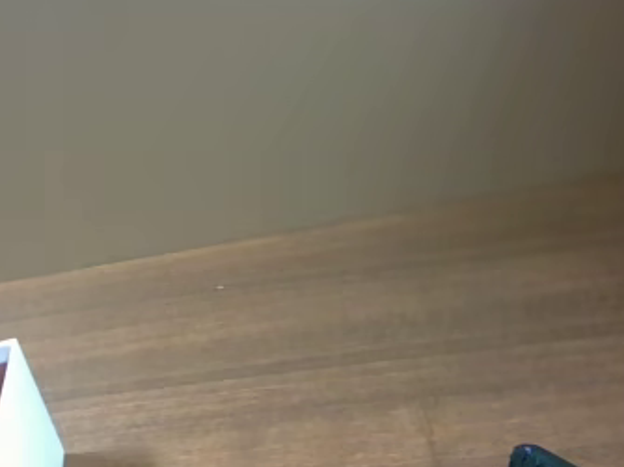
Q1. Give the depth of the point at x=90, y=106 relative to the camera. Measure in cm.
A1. 55.6 centimetres

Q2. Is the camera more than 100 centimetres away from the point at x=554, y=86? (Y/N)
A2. N

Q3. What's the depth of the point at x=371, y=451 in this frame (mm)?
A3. 349 millimetres

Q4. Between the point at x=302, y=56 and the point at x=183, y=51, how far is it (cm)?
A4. 10.9 centimetres

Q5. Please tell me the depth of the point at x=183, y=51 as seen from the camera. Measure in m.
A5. 0.545 metres

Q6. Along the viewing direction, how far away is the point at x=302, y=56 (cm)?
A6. 56.1 centimetres

